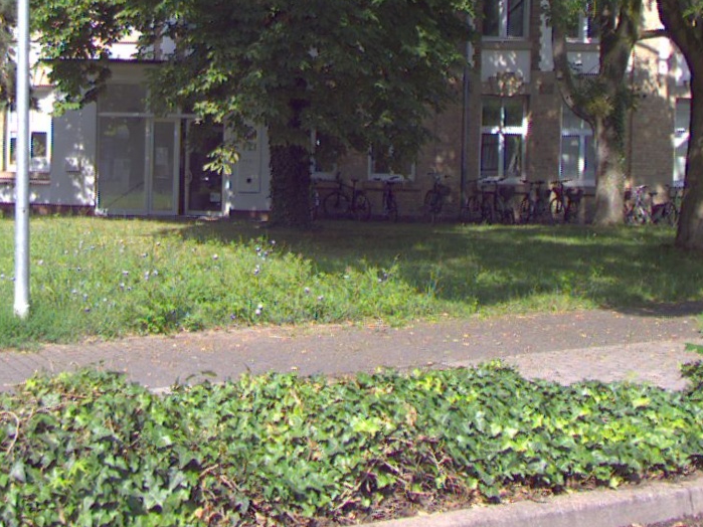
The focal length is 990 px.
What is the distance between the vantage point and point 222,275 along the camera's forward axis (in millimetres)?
9590

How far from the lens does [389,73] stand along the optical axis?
51.5 ft

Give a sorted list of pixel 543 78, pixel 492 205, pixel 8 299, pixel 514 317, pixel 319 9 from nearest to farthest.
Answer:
pixel 8 299
pixel 514 317
pixel 319 9
pixel 492 205
pixel 543 78

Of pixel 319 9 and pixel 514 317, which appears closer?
pixel 514 317

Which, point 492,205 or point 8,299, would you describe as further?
point 492,205

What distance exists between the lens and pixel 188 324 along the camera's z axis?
836 cm

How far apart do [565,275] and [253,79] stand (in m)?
4.74

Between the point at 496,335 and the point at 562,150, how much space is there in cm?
2044

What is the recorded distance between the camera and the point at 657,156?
28154 mm

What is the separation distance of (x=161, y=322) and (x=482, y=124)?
20495 millimetres

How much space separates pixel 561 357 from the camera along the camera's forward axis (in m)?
7.68

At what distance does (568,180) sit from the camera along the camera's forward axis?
28286 mm

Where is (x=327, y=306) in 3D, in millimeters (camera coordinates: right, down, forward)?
(-247, 370, 9216)

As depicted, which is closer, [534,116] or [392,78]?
[392,78]

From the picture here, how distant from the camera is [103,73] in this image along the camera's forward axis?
826 inches

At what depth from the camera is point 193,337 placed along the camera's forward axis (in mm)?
7833

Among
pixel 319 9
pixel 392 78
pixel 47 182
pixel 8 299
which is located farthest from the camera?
pixel 47 182

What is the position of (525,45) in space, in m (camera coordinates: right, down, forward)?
(4.51, -5.61, 27.52)

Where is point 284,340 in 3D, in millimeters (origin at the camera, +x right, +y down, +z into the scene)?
(-539, 575, 7813)

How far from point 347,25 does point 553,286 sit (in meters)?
4.32

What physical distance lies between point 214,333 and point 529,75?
69.3 feet

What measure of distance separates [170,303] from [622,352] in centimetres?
355

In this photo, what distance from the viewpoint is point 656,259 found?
14265mm
